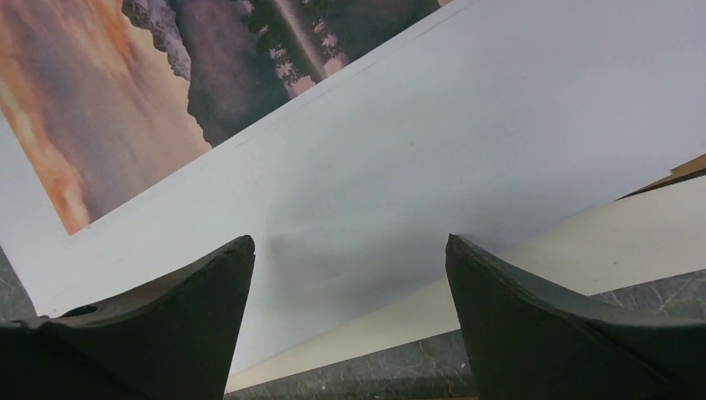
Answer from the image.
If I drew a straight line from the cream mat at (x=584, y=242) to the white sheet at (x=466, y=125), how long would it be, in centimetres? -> 7.0
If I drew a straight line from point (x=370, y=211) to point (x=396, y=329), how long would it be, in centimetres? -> 5.8
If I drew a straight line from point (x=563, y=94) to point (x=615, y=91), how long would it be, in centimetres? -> 1.9
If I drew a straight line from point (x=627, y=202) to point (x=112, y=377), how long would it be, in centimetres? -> 17.9
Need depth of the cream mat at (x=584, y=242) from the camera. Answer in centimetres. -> 15.1
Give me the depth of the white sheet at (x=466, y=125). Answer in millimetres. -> 151
